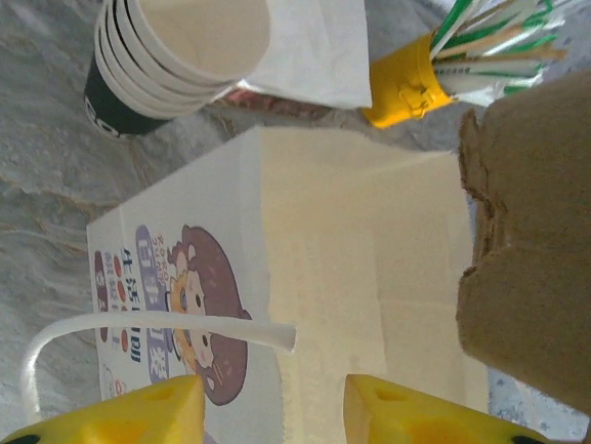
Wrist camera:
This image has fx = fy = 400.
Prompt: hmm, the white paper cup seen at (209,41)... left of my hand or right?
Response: left

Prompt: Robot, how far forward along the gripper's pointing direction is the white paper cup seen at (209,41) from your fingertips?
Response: about 254 mm

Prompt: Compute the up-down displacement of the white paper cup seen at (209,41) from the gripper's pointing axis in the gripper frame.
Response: up by 81 mm

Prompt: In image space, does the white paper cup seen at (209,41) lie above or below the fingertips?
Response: above

